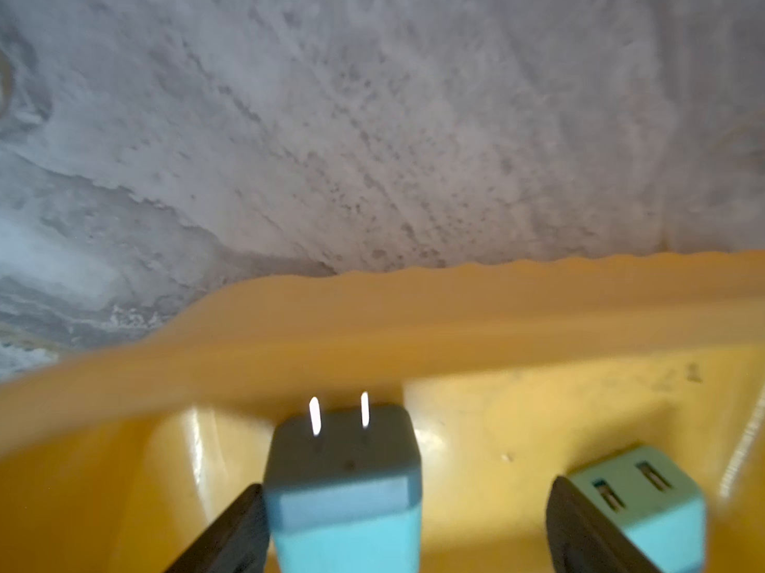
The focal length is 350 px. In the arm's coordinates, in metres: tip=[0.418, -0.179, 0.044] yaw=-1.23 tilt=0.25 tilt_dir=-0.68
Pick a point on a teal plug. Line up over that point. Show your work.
Teal plug: at (345, 512)
Going straight down, the gripper lands at: (408, 493)
Gap right in the picture ≈ -0.017 m
Gap up in the picture ≈ 0.003 m
Picture right, in the arm's axes = (cos(yaw), sin(yaw)) = (cos(-1.23), sin(-1.23)) = (0.334, -0.942)
Picture up, in the arm's axes = (-sin(yaw), cos(yaw)) = (0.942, 0.334)
Move = gap right * picture right + gap up * picture up = -0.017 * (0.334, -0.942) + 0.003 * (0.942, 0.334) = (-0.003, 0.017) m
New position = tip + move = (0.418, -0.179) + (-0.003, 0.017) = (0.415, -0.162) m
Distance to move = sqrt((-0.003)^2 + 0.017^2) = 0.017 m
Already lined up (within 0.02 m)? 0.017 < 0.02, so yes
